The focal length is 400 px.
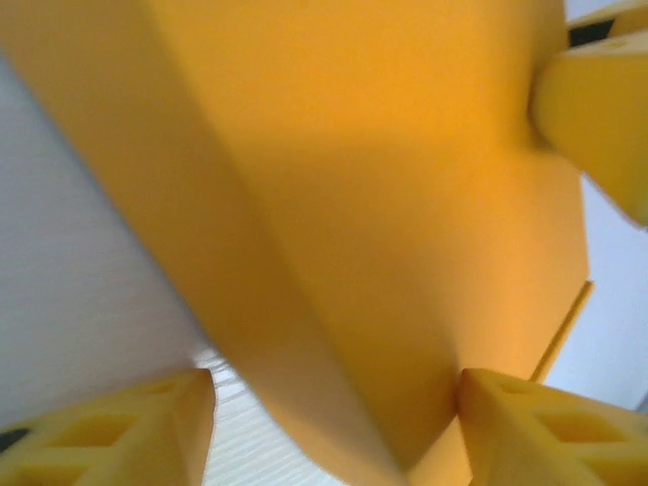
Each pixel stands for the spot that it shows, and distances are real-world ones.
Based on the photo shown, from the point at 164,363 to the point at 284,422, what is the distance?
38mm

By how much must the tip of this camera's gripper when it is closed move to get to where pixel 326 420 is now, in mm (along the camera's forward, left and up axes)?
(-2, 1, -6)

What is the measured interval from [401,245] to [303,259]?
23 millimetres

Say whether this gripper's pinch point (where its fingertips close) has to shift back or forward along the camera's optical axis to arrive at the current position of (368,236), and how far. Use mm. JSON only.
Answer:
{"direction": "back", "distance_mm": 22}

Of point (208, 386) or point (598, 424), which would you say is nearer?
point (598, 424)

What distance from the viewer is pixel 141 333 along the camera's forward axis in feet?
0.27

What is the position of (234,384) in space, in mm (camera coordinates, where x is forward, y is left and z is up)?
(101, 22, -36)

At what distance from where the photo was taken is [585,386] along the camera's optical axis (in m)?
0.30

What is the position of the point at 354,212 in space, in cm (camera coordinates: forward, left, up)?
(6.8, -0.6, 0.5)

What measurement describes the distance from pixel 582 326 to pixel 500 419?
251 millimetres

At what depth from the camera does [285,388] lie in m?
0.09

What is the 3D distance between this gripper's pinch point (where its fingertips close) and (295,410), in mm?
11

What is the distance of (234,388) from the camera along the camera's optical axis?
0.10 metres

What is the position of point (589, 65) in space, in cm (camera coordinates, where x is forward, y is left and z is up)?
(8.2, -5.6, 3.7)

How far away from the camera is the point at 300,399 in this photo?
0.09 m

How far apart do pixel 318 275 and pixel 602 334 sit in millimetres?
333

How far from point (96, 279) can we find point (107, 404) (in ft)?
0.08

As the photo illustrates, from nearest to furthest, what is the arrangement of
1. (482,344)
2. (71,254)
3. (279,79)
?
(279,79), (71,254), (482,344)

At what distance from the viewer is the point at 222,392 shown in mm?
99

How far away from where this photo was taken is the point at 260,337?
0.268 ft

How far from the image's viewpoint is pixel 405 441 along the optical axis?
0.287ft

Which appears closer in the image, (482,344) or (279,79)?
(279,79)

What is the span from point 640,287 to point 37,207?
17.86 inches

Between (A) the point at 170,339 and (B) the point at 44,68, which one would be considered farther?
(A) the point at 170,339

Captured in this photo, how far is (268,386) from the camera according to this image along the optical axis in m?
0.10

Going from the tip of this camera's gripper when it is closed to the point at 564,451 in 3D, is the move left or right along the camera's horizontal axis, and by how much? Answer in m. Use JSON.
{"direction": "right", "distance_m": 0.034}

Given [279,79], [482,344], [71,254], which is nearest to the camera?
[279,79]
